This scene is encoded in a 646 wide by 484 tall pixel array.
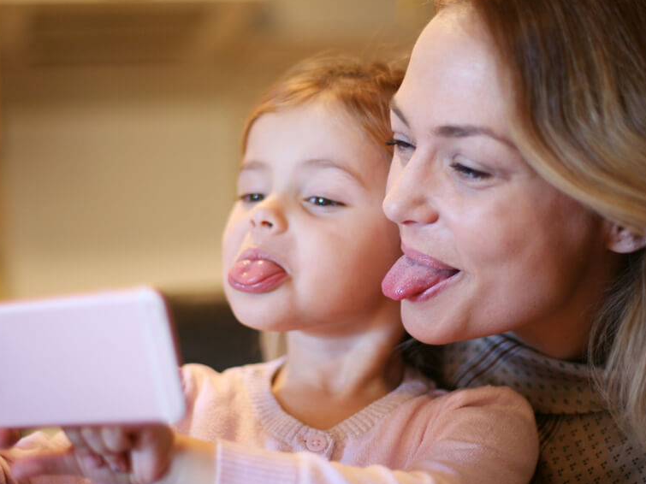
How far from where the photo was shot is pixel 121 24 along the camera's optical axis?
2.74 metres

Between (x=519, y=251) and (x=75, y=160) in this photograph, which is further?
(x=75, y=160)

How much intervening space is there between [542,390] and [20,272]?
247cm

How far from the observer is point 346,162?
849 millimetres

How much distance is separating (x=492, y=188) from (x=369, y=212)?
0.49ft

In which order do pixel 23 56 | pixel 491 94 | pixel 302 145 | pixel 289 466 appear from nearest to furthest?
pixel 289 466, pixel 491 94, pixel 302 145, pixel 23 56

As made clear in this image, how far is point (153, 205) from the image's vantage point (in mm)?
3123

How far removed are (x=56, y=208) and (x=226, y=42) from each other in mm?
817

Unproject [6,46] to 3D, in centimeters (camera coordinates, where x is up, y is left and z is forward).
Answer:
(65, 105, 290)

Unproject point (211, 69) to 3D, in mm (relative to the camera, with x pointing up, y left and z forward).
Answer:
(627, 405, 3181)

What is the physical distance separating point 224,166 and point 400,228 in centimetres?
243

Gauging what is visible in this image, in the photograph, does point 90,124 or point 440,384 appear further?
point 90,124

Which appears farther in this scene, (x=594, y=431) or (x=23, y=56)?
(x=23, y=56)

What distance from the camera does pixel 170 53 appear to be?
10.2ft

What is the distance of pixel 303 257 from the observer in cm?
81

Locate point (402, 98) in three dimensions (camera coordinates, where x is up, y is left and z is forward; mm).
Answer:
(128, -71, 781)

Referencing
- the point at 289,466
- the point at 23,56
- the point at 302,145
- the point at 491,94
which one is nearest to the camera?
the point at 289,466

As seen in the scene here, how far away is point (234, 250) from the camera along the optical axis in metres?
0.86

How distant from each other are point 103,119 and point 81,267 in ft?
1.72

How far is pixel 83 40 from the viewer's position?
2.93 m

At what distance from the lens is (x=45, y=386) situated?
532mm

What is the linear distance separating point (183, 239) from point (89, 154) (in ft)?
1.46

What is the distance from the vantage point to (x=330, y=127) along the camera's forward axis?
2.81 feet
